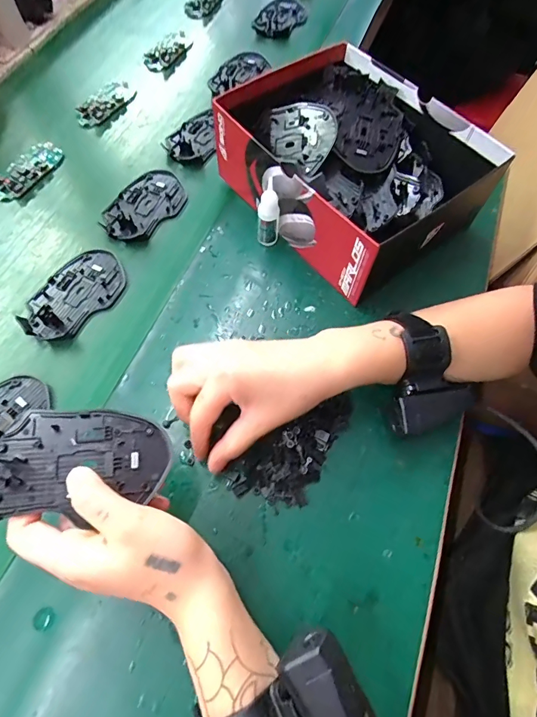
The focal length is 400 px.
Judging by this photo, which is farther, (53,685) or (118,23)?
(118,23)

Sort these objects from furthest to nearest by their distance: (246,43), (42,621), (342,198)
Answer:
(246,43)
(342,198)
(42,621)

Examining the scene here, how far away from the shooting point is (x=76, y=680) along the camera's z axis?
26.8cm

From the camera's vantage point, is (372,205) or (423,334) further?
(372,205)

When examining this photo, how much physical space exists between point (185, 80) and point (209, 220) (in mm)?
285

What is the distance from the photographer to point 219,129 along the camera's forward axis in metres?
0.417

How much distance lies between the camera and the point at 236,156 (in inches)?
16.65

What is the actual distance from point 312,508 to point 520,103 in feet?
2.429

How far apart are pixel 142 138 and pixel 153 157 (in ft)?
0.128

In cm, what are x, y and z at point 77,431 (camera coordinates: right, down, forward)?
(-13.0, 5.0, 27.3)

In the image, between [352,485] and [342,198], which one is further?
[342,198]

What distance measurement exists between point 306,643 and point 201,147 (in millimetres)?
525

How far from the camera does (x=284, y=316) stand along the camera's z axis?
39.8 centimetres

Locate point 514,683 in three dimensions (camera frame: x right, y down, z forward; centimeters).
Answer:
(17.8, 23.6, 29.1)

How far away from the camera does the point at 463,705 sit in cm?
35.6

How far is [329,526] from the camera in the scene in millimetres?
314

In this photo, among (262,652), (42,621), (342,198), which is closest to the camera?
(262,652)

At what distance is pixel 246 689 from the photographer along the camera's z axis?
0.224 metres

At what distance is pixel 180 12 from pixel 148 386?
66.2cm

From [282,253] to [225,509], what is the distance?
0.873 ft

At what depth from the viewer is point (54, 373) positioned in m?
0.381

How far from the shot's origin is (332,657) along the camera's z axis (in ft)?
0.714

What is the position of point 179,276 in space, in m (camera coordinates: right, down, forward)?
(-0.093, -0.085, 0.419)
